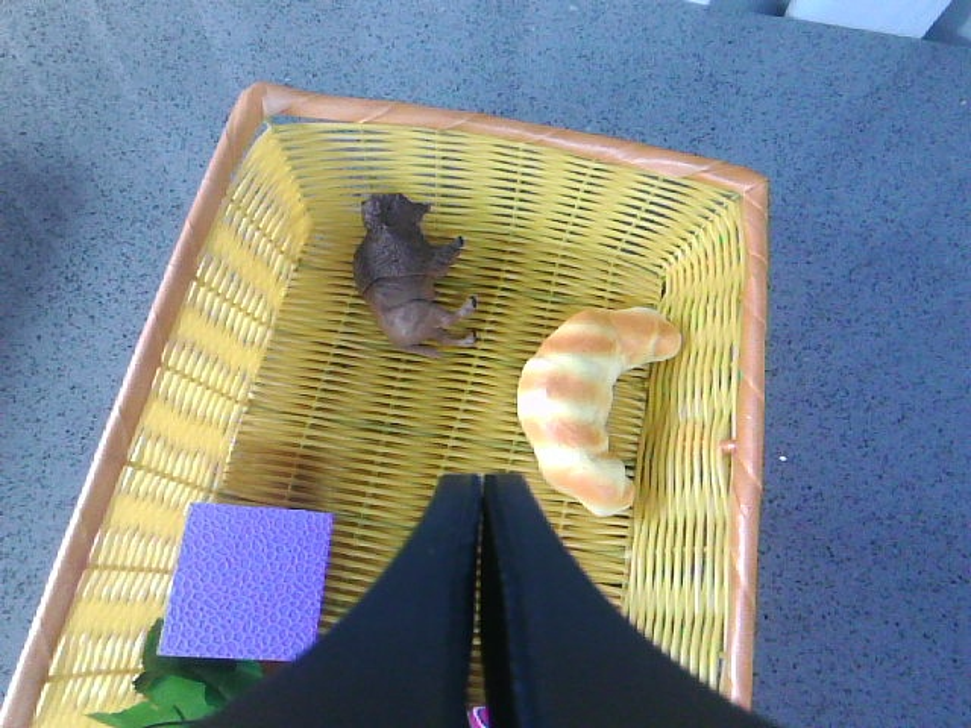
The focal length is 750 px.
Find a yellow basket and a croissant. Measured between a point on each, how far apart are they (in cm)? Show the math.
Yellow basket: at (267, 393), depth ≈ 40.1 cm
Croissant: at (565, 398), depth ≈ 37.0 cm
Offset in the image plane ≈ 15.6 cm
Depth offset = 40.1 − 37.0 = 3.1 cm
Straight-line distance = √(offset in the image plane² + depth offset²) = √(15.6² + 3.1²) = 15.9 cm
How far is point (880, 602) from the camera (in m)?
0.39
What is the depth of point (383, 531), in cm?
38.2
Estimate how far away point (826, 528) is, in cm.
40.3
